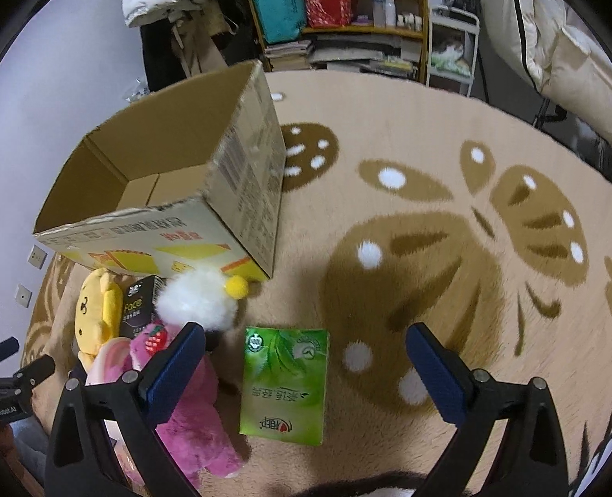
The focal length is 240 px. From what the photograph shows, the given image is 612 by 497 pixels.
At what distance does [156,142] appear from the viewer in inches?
8.44

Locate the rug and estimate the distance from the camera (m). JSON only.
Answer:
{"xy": [424, 230], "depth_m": 0.182}

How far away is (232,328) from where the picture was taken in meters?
0.170

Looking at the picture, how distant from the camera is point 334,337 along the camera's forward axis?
0.520ft

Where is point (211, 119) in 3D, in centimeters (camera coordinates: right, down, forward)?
(-9.1, -12.5, 19.7)

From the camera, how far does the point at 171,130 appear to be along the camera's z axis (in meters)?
0.203

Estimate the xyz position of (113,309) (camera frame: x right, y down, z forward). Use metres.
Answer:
(-0.173, 0.053, 0.161)

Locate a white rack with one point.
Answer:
(452, 46)

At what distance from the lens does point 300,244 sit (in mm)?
193

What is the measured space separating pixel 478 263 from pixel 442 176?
0.094 metres

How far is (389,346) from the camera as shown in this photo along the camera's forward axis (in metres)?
0.149

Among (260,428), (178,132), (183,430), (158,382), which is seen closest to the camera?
(158,382)

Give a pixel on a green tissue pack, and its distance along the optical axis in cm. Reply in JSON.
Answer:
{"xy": [287, 383], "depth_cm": 12.3}

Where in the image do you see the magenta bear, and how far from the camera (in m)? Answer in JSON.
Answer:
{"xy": [192, 418], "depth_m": 0.097}

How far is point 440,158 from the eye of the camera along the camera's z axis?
0.715ft

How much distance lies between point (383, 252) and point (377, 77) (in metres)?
0.352

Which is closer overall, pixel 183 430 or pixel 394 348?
pixel 183 430

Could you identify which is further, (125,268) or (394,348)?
(125,268)

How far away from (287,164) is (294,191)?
0.040 meters

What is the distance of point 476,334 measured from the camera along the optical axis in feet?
0.456

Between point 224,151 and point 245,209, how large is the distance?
0.038m
